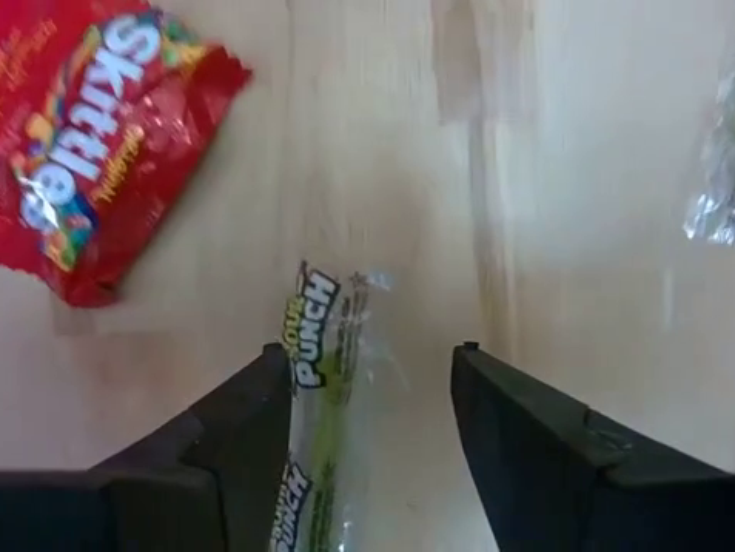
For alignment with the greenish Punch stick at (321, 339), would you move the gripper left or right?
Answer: Left, judging by the image.
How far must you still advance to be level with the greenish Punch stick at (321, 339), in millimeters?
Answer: About 12 mm, forward only.
